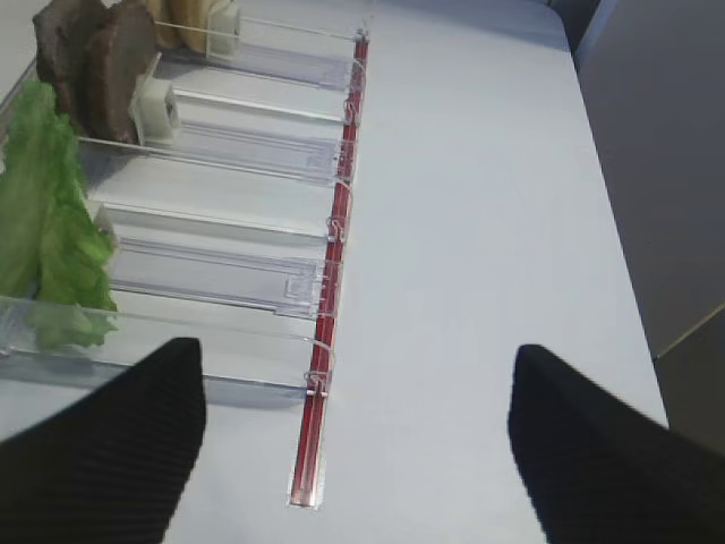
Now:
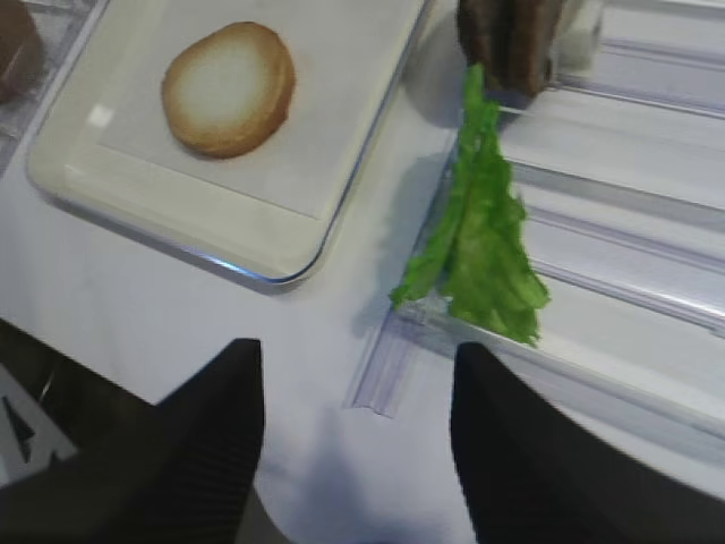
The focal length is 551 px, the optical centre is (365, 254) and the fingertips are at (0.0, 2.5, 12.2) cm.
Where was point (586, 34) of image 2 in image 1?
[159, 103]
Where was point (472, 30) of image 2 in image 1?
[52, 76]
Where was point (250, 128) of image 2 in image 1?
out of view
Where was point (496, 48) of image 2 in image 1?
[78, 98]
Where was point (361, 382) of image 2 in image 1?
out of view
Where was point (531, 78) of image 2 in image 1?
[110, 122]
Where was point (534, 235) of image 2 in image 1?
[123, 260]
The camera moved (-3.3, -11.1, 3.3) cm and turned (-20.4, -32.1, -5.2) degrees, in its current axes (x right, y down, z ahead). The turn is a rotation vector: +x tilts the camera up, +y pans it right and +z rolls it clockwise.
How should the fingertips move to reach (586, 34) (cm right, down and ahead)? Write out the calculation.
Same point in image 1: (159, 103)
Lens distortion: small
Without the rotation = (159, 103) rotated by (20.4, 32.1, 5.2) degrees = (500, -140)
Disparity in y = -140 - 34 = -174 px
Pixels from centre = -140 - 254 = -394 px
Depth = (focal length · move down - pixels from centre · move ahead) / disparity = (551 · (-11.1) - (-394) · 3.3) / (-174) = (-6116.1 - (-1300.2)) / (-174) = -4815.9 / (-174) = 27.7 cm
Right of the camera ≈ 11.0 cm
Down from the camera ≈ -10.9 cm
Offset = (right, down, depth) - fingertips = (11.0, -10.9, 27.7) - (0.0, 2.5, 12.2) = (11.0, -13.4, 15.5) cm
Between the fingers? no
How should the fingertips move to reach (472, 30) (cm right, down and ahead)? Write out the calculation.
Same point in image 1: (52, 76)
Lens distortion: small
Without the rotation = (52, 76) rotated by (20.4, 32.1, 5.2) degrees = (394, -154)
Disparity in y = -154 - 30 = -184 px
Pixels from centre = -154 - 254 = -408 px
Depth = (focal length · move down - pixels from centre · move ahead) / disparity = (551 · (-11.1) - (-408) · 3.3) / (-184) = (-6116.1 - (-1346.4)) / (-184) = -4769.7 / (-184) = 25.9 cm
Right of the camera = (x - centre x) · depth / focal length = (472 - 365) · 25.9 / 551 = 5.0 cm
Down from the camera = (y - centre y) · depth / focal length = (30 - 254) · 25.9 / 551 = -10.5 cm
Offset = (right, down, depth) - fingertips = (5.0, -10.5, 25.9) - (0.0, 2.5, 12.2) = (5.0, -13.0, 13.7) cm
Between the fingers? no
